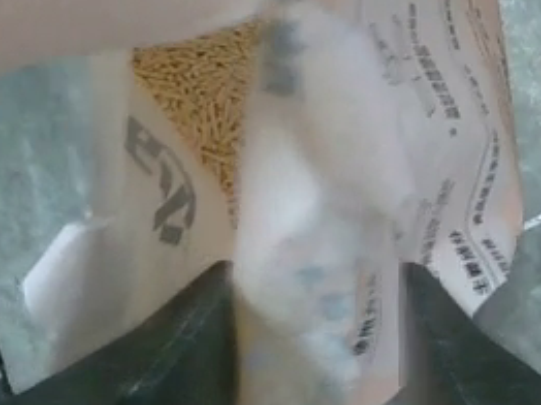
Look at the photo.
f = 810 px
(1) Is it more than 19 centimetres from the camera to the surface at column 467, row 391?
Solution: No
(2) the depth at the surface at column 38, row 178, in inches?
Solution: Measured from the camera, the surface at column 38, row 178 is 12.9 inches away.
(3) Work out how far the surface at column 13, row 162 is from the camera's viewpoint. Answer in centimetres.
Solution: The estimated depth of the surface at column 13, row 162 from the camera is 33.2 centimetres.
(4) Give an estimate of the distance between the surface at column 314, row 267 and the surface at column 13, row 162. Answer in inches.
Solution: The distance from the surface at column 314, row 267 to the surface at column 13, row 162 is 8.8 inches.
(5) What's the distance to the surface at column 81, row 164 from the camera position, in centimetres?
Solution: The camera is separated from the surface at column 81, row 164 by 32.4 centimetres.
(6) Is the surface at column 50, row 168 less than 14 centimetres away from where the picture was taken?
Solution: No
